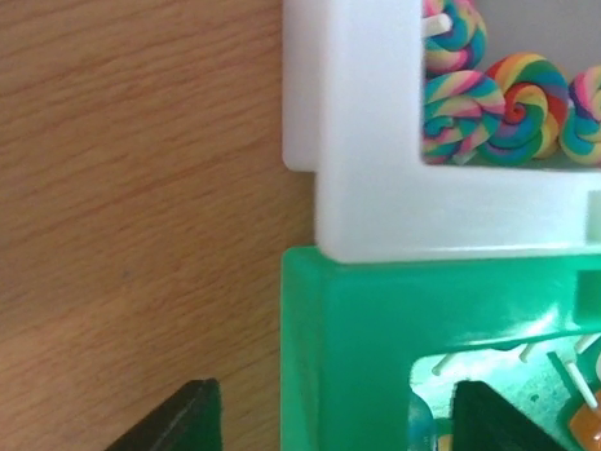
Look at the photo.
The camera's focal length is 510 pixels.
estimated depth of the spot at pixel <534, 87> (mm) = 119
the spot at pixel <22, 65> camera range (mm) = 114
the spot at pixel <534, 87> ↔ the spot at pixel <154, 89> distance (mm) = 91
